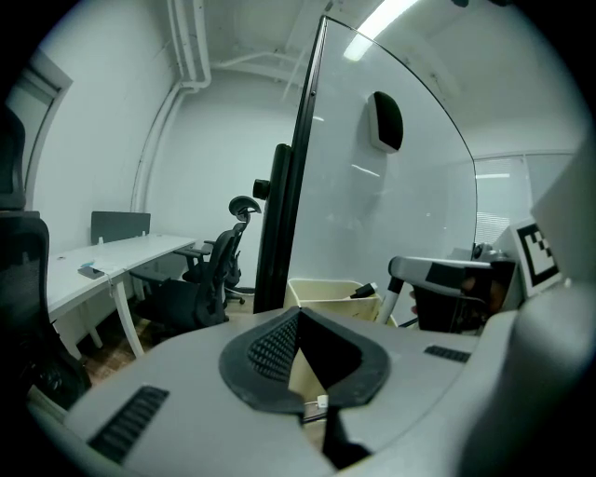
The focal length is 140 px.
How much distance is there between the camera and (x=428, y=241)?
0.28 m

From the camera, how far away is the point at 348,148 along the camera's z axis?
18.5 centimetres

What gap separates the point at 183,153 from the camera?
1286 millimetres

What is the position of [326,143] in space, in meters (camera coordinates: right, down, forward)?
(0.041, -0.135, 0.174)

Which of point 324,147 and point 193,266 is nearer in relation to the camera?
point 324,147

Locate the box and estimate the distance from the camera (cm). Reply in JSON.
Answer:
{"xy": [320, 291], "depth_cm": 19.3}

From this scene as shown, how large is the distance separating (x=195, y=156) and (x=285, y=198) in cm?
195.3

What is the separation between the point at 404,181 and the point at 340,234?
0.19m

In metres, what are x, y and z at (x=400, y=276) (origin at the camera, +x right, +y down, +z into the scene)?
(0.109, 0.039, 0.126)

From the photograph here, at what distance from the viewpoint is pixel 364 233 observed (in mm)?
210

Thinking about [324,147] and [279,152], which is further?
[324,147]

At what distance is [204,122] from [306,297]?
2.27 metres

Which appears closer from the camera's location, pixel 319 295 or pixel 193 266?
pixel 319 295

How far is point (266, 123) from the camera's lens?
1.54 m

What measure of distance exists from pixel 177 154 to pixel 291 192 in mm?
2084

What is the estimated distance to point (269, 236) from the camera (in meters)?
0.16

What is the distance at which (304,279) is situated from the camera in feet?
0.62

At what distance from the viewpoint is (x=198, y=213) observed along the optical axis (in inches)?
57.87
